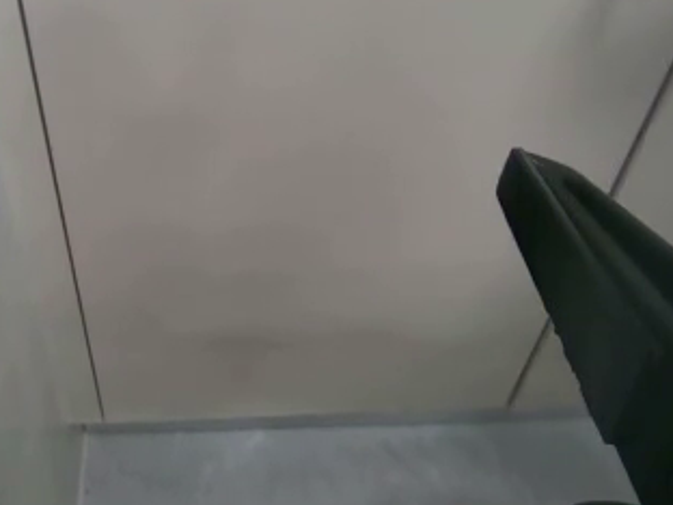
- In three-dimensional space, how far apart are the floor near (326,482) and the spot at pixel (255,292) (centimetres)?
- 30.9 cm
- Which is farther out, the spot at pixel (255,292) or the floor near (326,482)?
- The floor near (326,482)
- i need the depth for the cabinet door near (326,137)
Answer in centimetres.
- 47.0 cm
